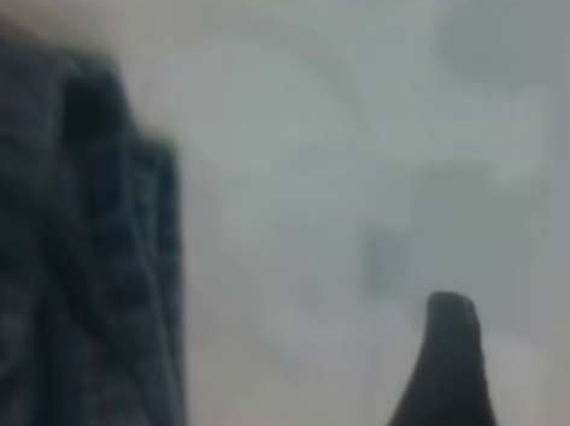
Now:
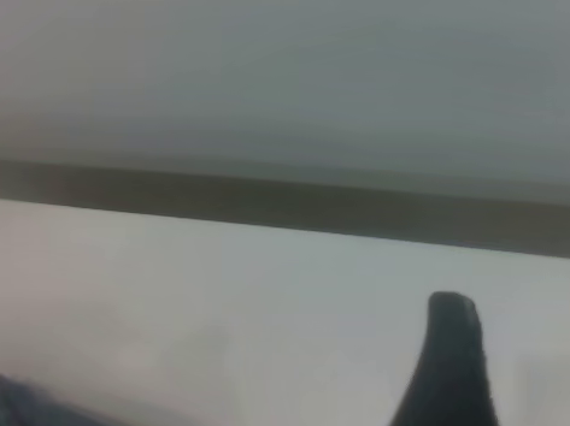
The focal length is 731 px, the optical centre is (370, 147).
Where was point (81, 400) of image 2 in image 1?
out of view
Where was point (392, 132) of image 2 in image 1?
out of view
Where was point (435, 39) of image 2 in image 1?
out of view
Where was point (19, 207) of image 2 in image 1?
out of view
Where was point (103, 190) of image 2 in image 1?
out of view
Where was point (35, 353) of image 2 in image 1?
out of view
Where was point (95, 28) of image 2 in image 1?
out of view
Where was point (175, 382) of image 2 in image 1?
out of view
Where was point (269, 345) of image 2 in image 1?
out of view
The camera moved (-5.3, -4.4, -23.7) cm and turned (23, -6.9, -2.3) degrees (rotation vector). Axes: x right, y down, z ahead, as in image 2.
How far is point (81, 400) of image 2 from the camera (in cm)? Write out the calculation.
In image 1: out of view, so can't triangulate
Depth by eye ≈ 50.6 cm
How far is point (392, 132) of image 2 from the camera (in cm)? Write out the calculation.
In image 1: out of view, so can't triangulate
Depth by eye ≈ 55.7 cm
